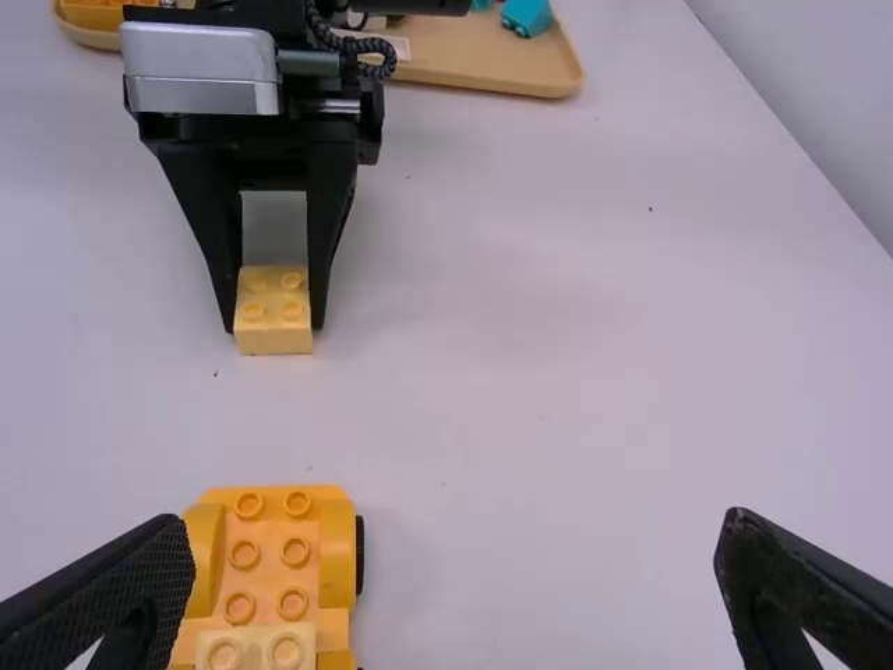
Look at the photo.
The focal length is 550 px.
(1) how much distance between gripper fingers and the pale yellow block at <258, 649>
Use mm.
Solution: Distance is 88 mm.
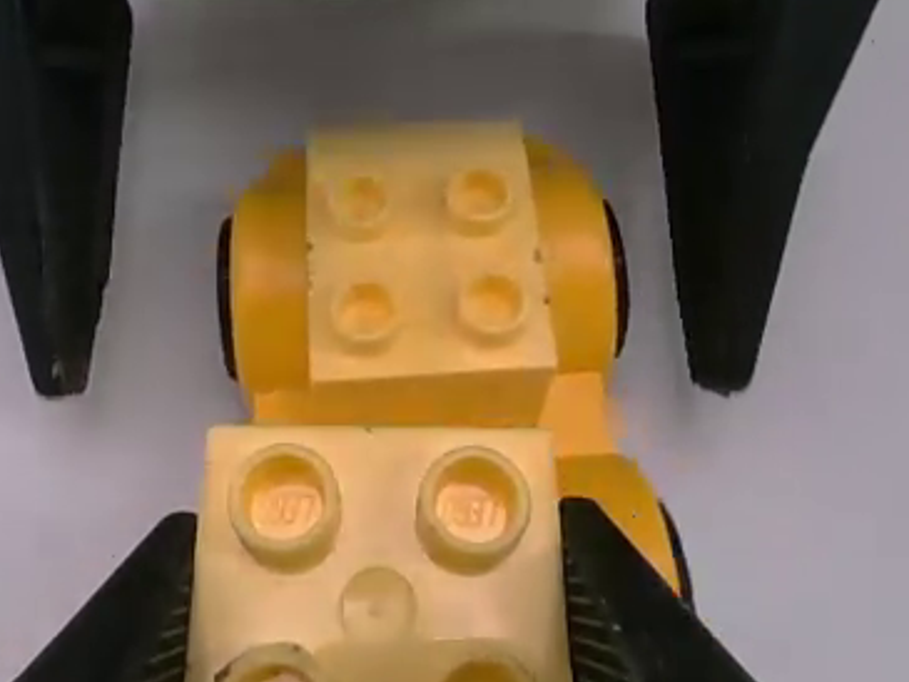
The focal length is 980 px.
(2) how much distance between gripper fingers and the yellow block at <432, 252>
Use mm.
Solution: Distance is 46 mm.
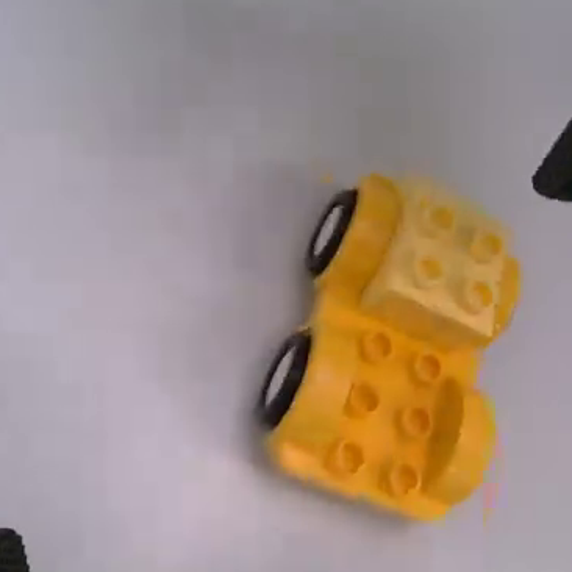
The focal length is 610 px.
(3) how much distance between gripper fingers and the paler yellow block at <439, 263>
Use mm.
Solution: Distance is 87 mm.
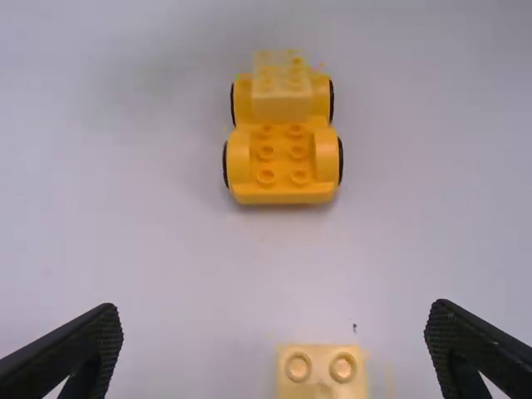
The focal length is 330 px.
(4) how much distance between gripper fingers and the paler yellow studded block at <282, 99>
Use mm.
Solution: Distance is 117 mm.
